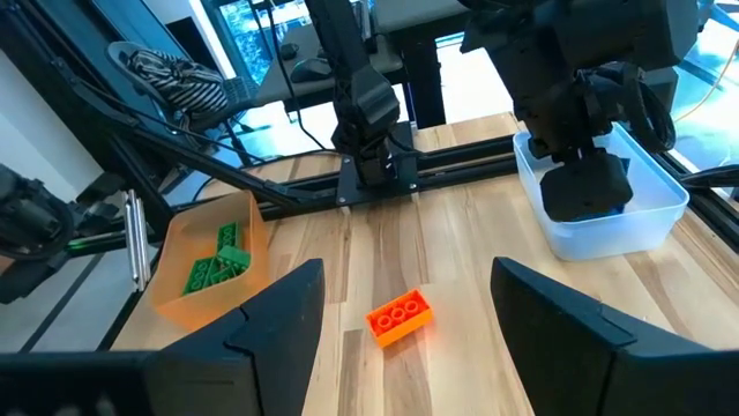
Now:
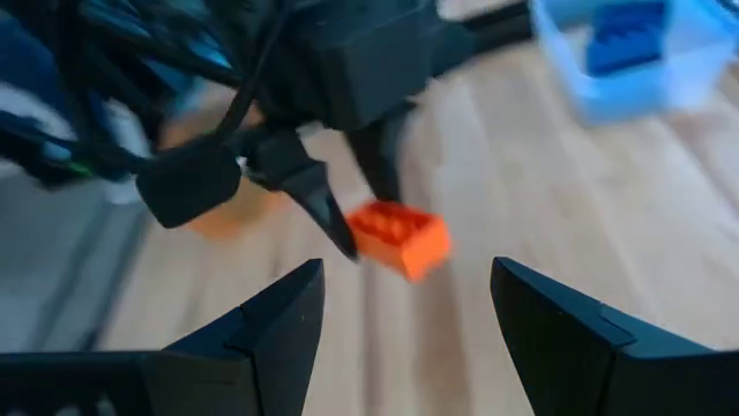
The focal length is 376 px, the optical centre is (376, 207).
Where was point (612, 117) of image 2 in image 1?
[583, 254]
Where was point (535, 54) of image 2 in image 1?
[516, 187]
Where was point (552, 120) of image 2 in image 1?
[529, 250]
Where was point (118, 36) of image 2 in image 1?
[148, 132]
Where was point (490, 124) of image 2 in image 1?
[473, 246]
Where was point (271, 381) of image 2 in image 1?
on the gripper
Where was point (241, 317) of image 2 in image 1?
on the gripper
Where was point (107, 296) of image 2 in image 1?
hidden
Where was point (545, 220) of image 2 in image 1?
hidden
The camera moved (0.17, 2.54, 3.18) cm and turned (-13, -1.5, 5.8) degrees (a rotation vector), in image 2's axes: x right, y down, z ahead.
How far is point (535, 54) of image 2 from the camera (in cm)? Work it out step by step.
In image 1: (516, 187)
Lens distortion: small
With the camera's turn undone = (516, 187) rotated by (13, 1.5, -5.8) degrees = (526, 83)
Disparity in y = 83 − 54 = 29 px
Pixels from centre = 83 − 207 = -124 px
Depth = (focal length × move down − pixels from centre × move ahead) / disparity = (376 × 2.54 − (-124) × 3.18) / 29 = (955.04 − (-394.32)) / 29 = 1349.36 / 29 = 46.5 cm
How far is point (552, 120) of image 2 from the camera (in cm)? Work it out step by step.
In image 1: (529, 250)
Lens distortion: small
With the camera's turn undone = (529, 250) rotated by (13, 1.5, -5.8) degrees = (541, 148)
Disparity in y = 148 − 120 = 28 px
Pixels from centre = 148 − 207 = -59 px
Depth = (focal length × move down − pixels from centre × move ahead) / disparity = (376 × 2.54 − (-59) × 3.18) / 28 = (955.04 − (-187.62)) / 28 = 1142.66 / 28 = 40.8 cm
